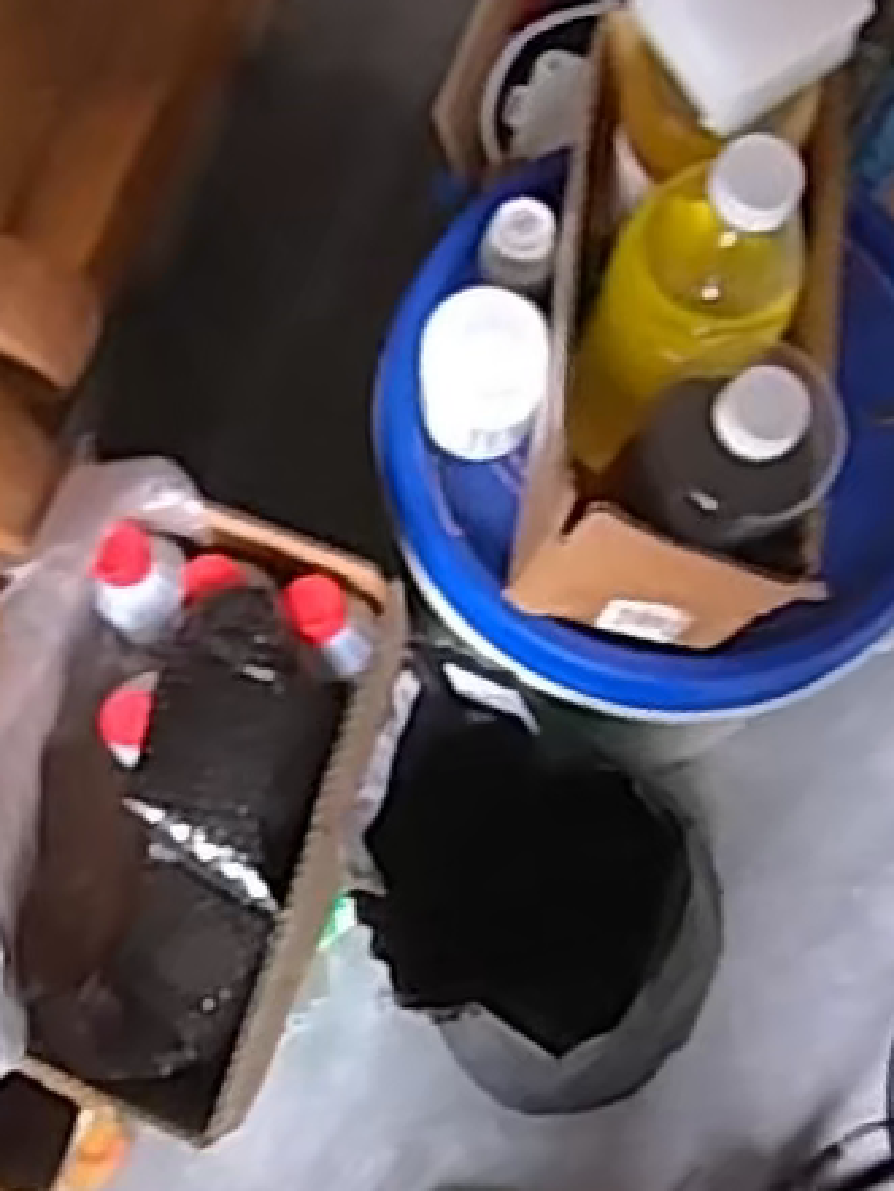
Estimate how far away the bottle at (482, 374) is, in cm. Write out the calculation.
Edges: (482, 284), (482, 464)
Physical size ≈ 8.9 cm
Apparent size = 464 − 284 = 180 px
Focal length ≈ 1750 px
Depth = focal length × physical size ÷ apparent size = 1750 × 8.9 ÷ 180 = 86.5 cm
